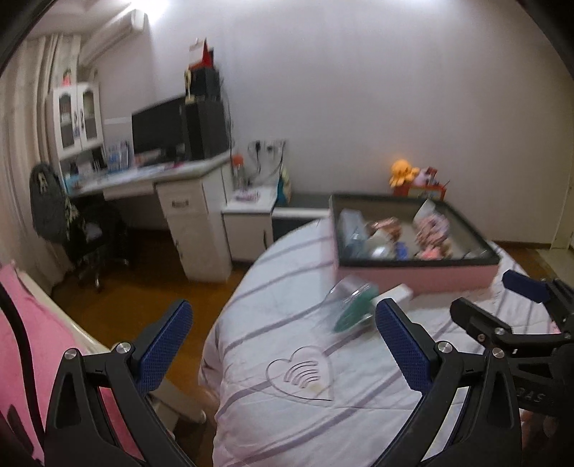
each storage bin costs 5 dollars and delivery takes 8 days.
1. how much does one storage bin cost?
one storage bin costs 5 dollars.
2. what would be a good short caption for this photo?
robot grippers at a table with a toy bin
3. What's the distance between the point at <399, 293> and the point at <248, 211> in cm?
Approximately 105 centimeters.
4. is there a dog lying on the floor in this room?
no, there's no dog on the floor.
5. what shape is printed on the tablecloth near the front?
a striped heart
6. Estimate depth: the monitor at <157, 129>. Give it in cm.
Approximately 123 centimeters.
